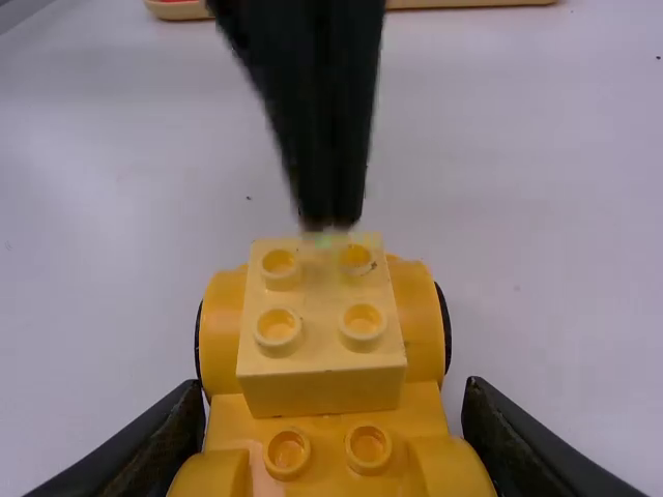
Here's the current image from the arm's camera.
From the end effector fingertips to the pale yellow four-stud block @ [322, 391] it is 1.8 cm.
